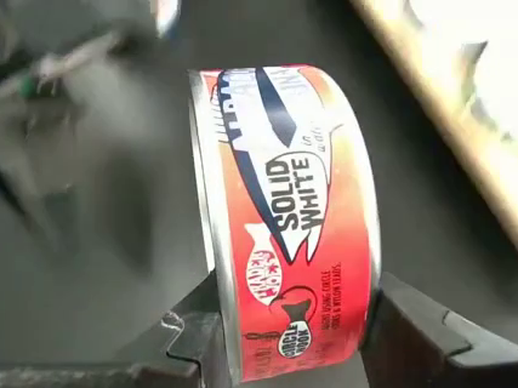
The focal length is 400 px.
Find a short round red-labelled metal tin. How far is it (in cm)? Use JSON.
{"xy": [282, 161], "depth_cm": 7.5}
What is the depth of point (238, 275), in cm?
7.2
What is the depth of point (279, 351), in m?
0.082
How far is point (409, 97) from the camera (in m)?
0.339
